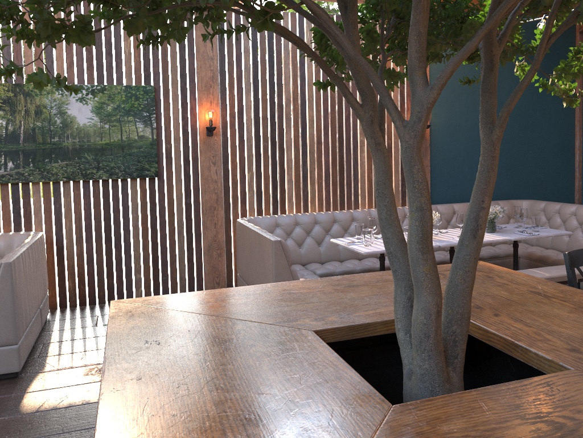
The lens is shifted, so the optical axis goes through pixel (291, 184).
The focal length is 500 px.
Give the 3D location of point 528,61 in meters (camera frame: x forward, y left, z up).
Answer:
(7.08, -3.32, 1.73)

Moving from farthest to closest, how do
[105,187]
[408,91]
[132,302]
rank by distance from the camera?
[408,91]
[105,187]
[132,302]

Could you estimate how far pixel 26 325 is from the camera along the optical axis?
3914 mm

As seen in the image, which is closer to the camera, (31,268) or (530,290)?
(530,290)

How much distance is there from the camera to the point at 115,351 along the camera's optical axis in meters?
1.48

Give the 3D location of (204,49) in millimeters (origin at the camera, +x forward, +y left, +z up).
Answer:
(5638, 978, 1509)

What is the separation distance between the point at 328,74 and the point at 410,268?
1.98 ft

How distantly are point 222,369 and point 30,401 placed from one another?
8.68 feet

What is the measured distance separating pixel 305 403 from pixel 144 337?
670 millimetres

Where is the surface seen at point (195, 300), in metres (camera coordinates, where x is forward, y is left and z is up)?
(1.98, 0.38, -0.46)

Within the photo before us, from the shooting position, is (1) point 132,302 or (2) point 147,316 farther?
(1) point 132,302

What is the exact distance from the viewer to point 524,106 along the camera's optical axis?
709 cm

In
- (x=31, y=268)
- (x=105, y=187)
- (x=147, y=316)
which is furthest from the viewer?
(x=105, y=187)

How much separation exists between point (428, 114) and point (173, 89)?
4697mm

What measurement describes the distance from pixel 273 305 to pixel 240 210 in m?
4.02

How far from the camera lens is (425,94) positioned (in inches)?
49.0

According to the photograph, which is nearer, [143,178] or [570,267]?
[570,267]

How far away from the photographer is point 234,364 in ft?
4.49

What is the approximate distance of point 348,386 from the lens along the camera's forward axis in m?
1.22

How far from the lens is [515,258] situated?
5502mm

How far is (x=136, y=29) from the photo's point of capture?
1508mm

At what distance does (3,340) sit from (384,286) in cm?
294

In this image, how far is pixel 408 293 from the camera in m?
1.46
